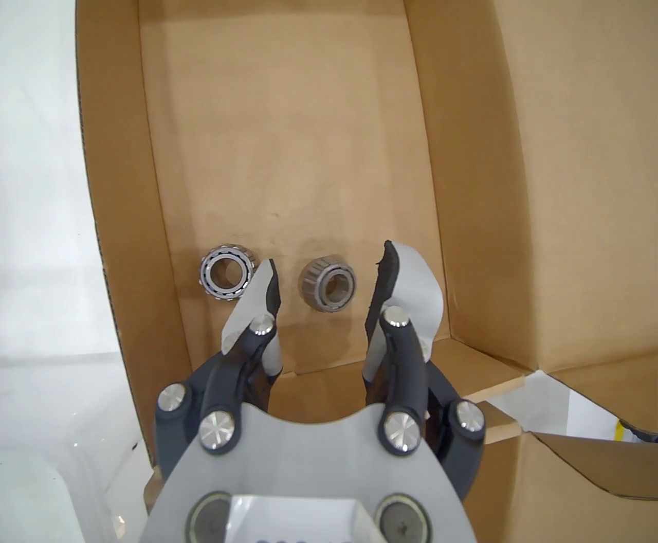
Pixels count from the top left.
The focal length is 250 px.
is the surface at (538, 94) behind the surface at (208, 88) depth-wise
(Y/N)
N
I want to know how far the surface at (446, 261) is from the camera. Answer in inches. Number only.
7.3
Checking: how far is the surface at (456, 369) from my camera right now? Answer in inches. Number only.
6.0
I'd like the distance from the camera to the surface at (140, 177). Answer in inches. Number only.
5.6
